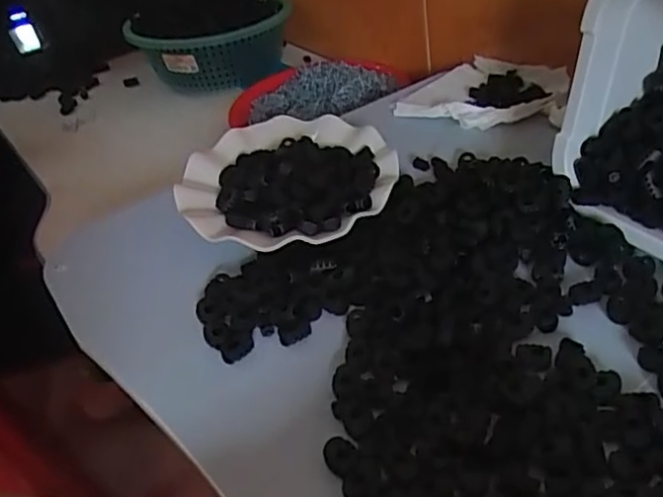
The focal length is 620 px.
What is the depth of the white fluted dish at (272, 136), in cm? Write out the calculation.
Edge pixels: (174, 199), (399, 165)
Physical size ≈ 19.4 cm
Size in pixels = sqrt((399 - 174)^2 + (199 - 165)^2) = 228 px
Depth = focal length * physical size / size in pixels = 620 * 19.4 / 228 = 52.8 cm
